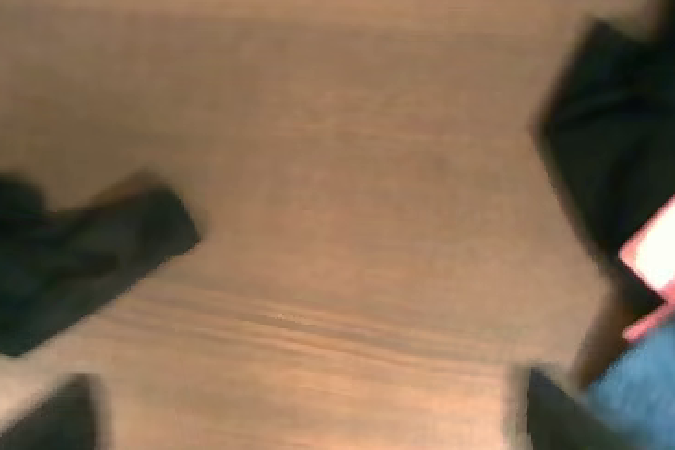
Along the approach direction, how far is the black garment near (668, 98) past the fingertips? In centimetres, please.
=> 33.4
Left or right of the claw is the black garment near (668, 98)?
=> right
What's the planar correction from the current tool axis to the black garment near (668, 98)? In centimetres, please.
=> right 26.4 and down 4.6
